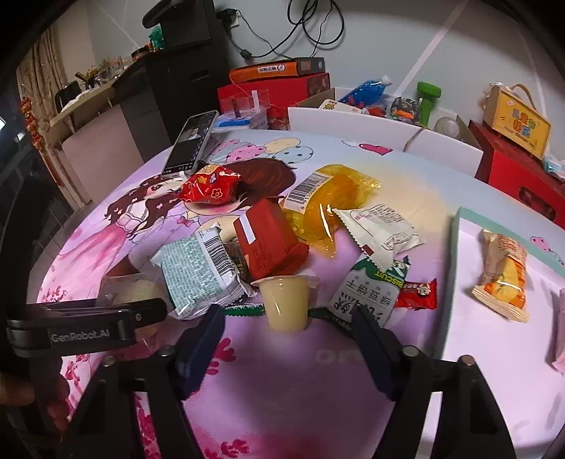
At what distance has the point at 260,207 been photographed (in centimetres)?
17.7

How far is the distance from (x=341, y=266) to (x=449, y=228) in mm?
140

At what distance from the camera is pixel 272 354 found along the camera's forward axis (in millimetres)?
141

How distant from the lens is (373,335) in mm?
80

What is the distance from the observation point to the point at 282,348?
143 millimetres

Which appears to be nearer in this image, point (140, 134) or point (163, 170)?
point (163, 170)

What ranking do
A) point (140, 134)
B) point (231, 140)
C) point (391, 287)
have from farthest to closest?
point (140, 134) > point (231, 140) > point (391, 287)

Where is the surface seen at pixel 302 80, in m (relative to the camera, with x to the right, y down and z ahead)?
(0.040, -0.423, 0.424)

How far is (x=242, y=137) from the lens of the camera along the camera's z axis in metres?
0.389

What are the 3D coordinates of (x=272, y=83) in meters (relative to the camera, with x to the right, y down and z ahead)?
(-0.036, -0.447, 0.458)

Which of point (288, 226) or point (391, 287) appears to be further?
point (288, 226)

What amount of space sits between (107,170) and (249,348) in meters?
0.927

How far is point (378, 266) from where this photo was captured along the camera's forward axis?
0.481ft

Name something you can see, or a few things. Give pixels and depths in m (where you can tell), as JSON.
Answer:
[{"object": "green-white biscuit pack", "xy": [371, 297], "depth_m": 0.136}, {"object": "phone", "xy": [191, 145], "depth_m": 0.330}, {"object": "red box", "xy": [268, 244], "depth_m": 0.163}, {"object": "orange snack", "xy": [505, 279]}, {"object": "white tray", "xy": [470, 339]}, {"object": "white packet", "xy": [381, 230], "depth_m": 0.154}]

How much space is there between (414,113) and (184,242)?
61.0cm

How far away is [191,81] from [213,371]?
725 millimetres

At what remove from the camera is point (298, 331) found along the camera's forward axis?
149 millimetres

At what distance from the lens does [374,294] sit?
0.137 metres
